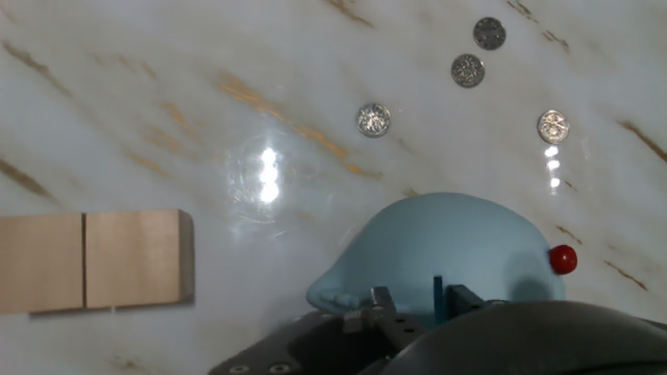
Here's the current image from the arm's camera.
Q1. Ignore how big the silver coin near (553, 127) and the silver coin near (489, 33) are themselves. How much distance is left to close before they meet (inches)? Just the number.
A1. 2.3

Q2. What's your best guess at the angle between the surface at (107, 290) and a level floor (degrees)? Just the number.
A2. 1

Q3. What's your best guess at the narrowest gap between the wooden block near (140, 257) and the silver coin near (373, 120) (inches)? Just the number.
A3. 4.9

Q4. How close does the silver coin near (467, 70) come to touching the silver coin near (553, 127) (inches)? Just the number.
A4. 2.0

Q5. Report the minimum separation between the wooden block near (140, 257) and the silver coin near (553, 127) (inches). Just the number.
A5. 9.9

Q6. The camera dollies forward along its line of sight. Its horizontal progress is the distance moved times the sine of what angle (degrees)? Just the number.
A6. 10

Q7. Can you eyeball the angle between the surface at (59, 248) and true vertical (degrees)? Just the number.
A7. 89

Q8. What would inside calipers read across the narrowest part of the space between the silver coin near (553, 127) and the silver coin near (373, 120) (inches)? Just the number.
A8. 4.4

